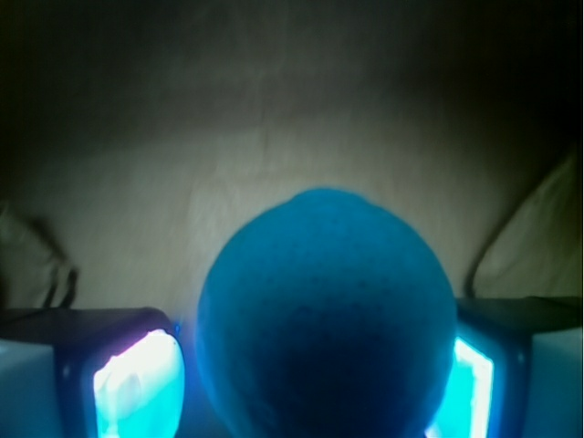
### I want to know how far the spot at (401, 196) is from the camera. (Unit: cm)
7.9 cm.

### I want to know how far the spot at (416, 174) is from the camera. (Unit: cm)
7.9 cm.

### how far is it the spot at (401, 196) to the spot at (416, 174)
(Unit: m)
0.007 m.

